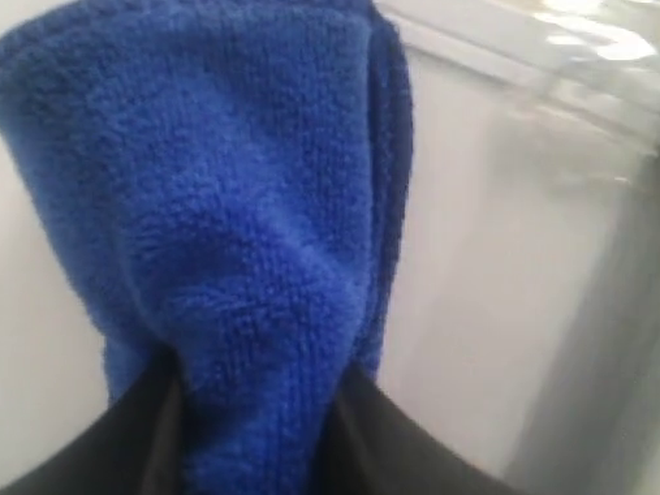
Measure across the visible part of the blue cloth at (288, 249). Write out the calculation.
Actual span ≈ 6.3 cm
Edges: (98, 328), (404, 202)
Span in pixels = sqrt((404 - 98)^2 + (328 - 202)^2) = 331 px
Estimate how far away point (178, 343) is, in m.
0.100
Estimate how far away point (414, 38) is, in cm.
13.0
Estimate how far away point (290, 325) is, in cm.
9.6
